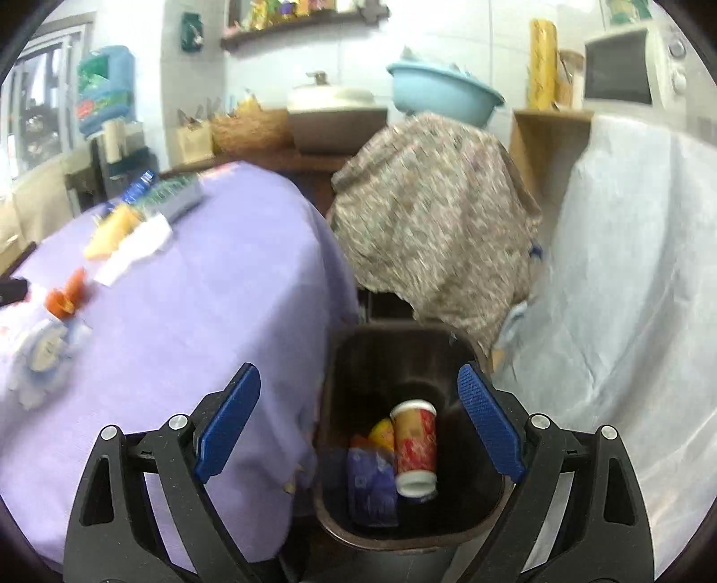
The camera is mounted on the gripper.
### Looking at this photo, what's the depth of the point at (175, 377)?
That's 12.8 cm.

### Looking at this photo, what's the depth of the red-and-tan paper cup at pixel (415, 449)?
That's 38.0 cm.

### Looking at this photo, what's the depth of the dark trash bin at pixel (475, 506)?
That's 23.5 cm.

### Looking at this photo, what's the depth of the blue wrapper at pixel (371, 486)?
That's 37.6 cm.

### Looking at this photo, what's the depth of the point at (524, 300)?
That's 73.3 cm.

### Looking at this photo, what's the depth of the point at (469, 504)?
That's 25.3 cm.

